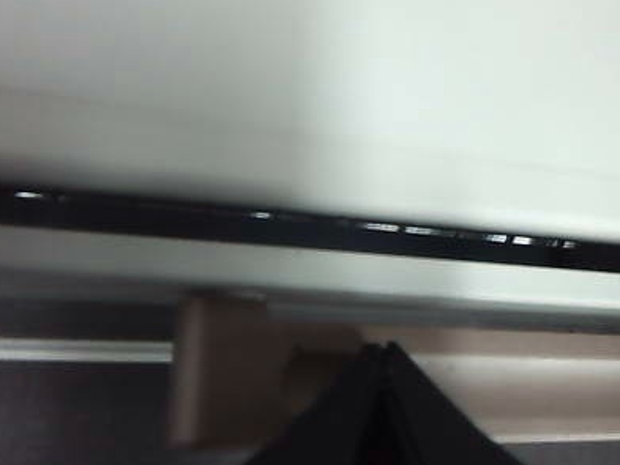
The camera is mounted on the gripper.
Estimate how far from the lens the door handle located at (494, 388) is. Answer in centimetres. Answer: 14.4 centimeters
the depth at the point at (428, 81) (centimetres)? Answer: 14.5 centimeters
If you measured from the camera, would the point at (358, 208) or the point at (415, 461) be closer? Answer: The point at (415, 461)
